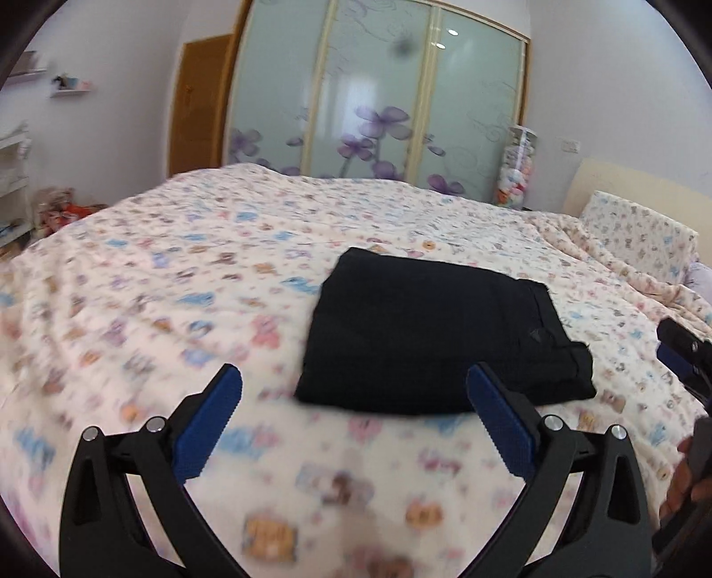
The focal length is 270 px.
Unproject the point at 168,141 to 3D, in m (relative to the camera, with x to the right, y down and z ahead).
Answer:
(-2.108, -1.693, 2.216)

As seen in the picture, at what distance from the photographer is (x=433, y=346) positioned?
211 mm

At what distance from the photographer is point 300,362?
227 millimetres

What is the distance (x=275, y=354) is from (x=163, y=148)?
132.71 inches

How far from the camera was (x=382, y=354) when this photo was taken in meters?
0.202

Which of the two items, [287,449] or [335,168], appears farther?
[335,168]

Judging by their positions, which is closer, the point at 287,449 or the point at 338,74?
the point at 287,449

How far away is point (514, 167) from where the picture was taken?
1.685m

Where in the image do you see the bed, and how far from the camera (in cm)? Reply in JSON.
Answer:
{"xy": [155, 289], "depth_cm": 28.6}

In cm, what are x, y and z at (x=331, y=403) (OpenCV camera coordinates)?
(-1.8, 8.2, 19.0)

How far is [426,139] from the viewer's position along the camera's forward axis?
74.33 inches

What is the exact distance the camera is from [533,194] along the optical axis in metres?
1.673

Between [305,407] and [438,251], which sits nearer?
[305,407]

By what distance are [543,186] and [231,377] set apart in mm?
2183

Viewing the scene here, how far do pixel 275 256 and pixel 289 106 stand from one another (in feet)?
6.534

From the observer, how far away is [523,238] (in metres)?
0.836

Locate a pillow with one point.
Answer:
(636, 235)

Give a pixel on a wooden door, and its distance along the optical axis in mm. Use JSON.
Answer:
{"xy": [200, 102], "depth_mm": 2019}

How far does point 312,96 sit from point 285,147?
480 mm

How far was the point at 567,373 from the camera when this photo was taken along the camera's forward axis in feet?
0.661
